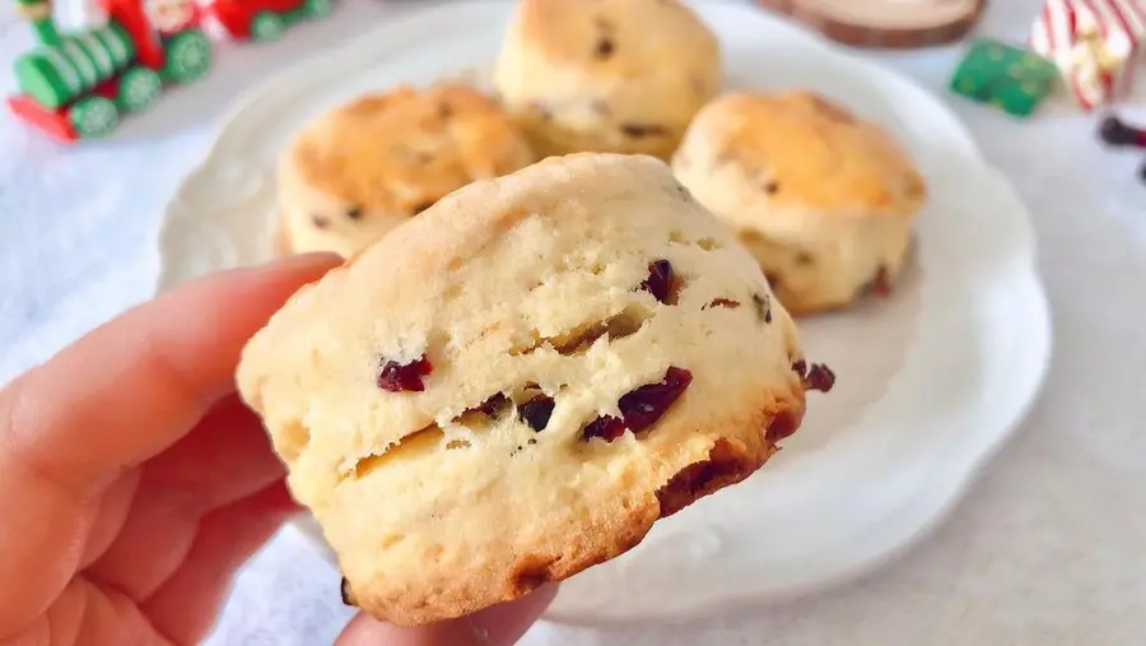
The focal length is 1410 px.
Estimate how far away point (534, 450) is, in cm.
15.4
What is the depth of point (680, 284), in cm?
16.2
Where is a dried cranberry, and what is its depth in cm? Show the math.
Position in the image: (641, 407)
Opposite edges: (585, 438), (692, 375)
Span in pixels = √((692 - 585)² + (438 - 375)²) = 124 px
Actual span ≈ 1.4 cm
Depth = focal length · actual span / span in pixels = 1410 · 1.4 / 124 = 15.9 cm
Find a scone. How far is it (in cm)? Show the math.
Position in the image: (522, 382)
Opposite edges: (288, 479), (767, 286)
Span in pixels = √((767 - 288)² + (479 - 286)²) = 516 px
Actual span ≈ 5.7 cm
Depth = focal length · actual span / span in pixels = 1410 · 5.7 / 516 = 15.6 cm
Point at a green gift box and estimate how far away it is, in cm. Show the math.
Position in the image: (1005, 77)
Opposite edges: (955, 69), (1054, 84)
Span in pixels = √((1054 - 955)² + (84 - 69)²) = 100 px
Actual span ≈ 2.1 cm
Depth = focal length · actual span / span in pixels = 1410 · 2.1 / 100 = 29.6 cm
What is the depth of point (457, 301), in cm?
15.6
